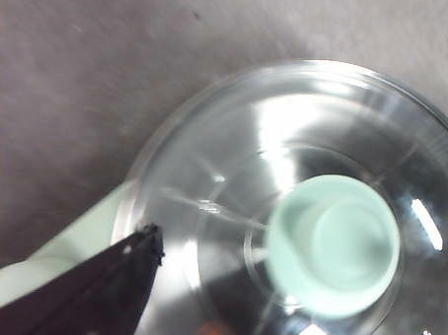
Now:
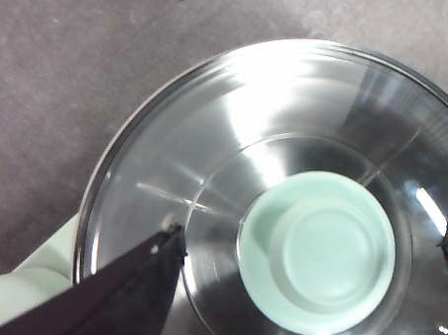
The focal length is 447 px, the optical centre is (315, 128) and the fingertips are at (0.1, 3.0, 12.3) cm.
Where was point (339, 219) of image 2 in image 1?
[359, 213]
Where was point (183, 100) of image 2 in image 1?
[216, 108]
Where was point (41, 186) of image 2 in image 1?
[53, 183]
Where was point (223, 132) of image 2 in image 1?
[245, 139]
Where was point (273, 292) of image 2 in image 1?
[298, 275]
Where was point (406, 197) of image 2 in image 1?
[401, 205]
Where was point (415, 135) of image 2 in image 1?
[413, 150]
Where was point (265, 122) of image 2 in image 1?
[279, 132]
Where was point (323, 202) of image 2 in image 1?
[346, 198]
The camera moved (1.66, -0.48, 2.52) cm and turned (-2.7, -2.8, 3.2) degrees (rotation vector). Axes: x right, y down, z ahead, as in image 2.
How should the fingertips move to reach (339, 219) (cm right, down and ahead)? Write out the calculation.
Match in image 1: (359, 213)
Lens distortion: small
Without the rotation = (359, 213) rotated by (2.7, 2.8, -3.2) degrees = (385, 189)
Parallax in x = 385 - 339 = 46 px
Pixels from centre = 385 - 315 = 70 px
Depth = (focal length · move right - pixels from centre · move ahead) / parallax = (447 · 1.66 - 70 · 2.52) / 46 = (742.02 - 176.4) / 46 = 565.62 / 46 = 12.3 cm
Right of the camera = (x - centre x) · depth / focal length = (339 - 315) · 12.3 / 447 = 0.7 cm
Down from the camera = (y - centre y) · depth / focal length = (219 - 128) · 12.3 / 447 = 2.5 cm
From the fingertips = (right, down, depth) - fingertips = (0.7, 2.5, 12.3) - (0.1, 3.0, 12.3) = (0.6, -0.5, 0.0) cm
If I closed now, would that point be between the fingertips? yes
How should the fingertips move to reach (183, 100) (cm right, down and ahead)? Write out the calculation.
Match in image 1: (216, 108)
Lens distortion: small
Without the rotation = (216, 108) rotated by (2.7, 2.8, -3.2) degrees = (237, 92)
Parallax in x = 237 - 183 = 54 px
Pixels from centre = 237 - 315 = -78 px
Depth = (focal length · move right - pixels from centre · move ahead) / parallax = (447 · 1.66 - (-78) · 2.52) / 54 = (742.02 - (-196.56)) / 54 = 938.58 / 54 = 17.4 cm
Right of the camera = (x - centre x) · depth / focal length = (183 - 315) · 17.4 / 447 = -5.1 cm
Down from the camera = (y - centre y) · depth / focal length = (100 - 128) · 17.4 / 447 = -1.1 cm
From the fingertips = (right, down, depth) - fingertips = (-5.1, -1.1, 17.4) - (0.1, 3.0, 12.3) = (-5.2, -4.1, 5.1) cm
If I closed now, would that point be between the fingertips? no
